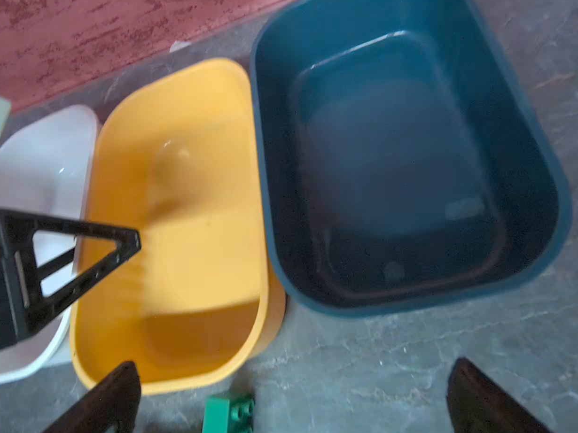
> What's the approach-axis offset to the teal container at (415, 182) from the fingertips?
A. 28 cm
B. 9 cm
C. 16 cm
C
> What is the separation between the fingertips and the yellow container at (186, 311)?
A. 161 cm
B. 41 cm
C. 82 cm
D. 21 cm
D
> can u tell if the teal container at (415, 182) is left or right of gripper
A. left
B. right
B
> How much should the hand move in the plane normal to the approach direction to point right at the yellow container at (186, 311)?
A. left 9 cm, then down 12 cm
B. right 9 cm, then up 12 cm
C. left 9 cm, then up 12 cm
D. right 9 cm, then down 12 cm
A
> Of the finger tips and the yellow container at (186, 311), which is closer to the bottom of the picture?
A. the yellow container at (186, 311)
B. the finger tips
B
